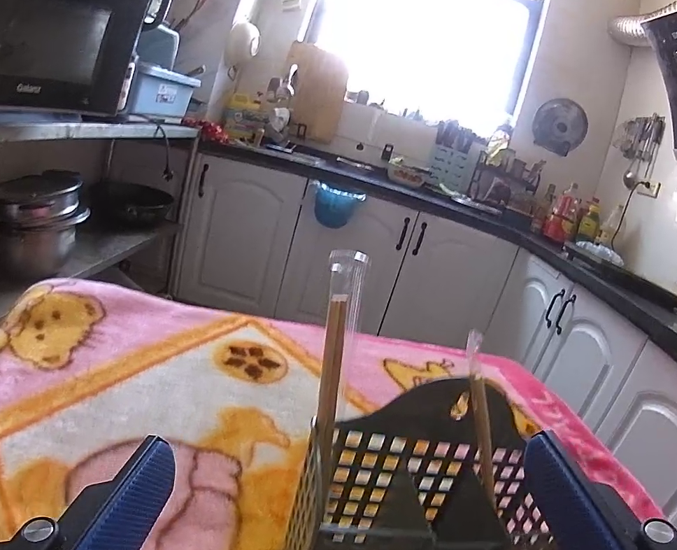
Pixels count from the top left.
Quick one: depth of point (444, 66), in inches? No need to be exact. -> 78 in
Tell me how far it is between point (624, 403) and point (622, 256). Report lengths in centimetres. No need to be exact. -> 114 cm
